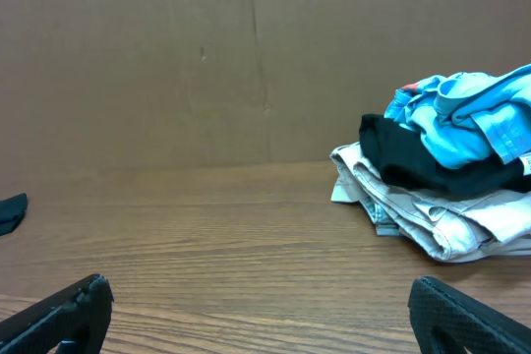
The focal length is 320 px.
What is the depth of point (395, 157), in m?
0.347
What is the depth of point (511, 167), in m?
0.302
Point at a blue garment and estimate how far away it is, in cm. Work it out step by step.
Pixel: (480, 114)
Opposite edges: (478, 73), (488, 157)
Size in the image = sqrt((488 - 478)**2 + (157 - 73)**2) = 85 px
Real size ~ 8.3 cm
Distance = focal length * real size / size in the image = 320 * 8.3 / 85 = 31.2 cm
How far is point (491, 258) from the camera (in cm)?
33.8
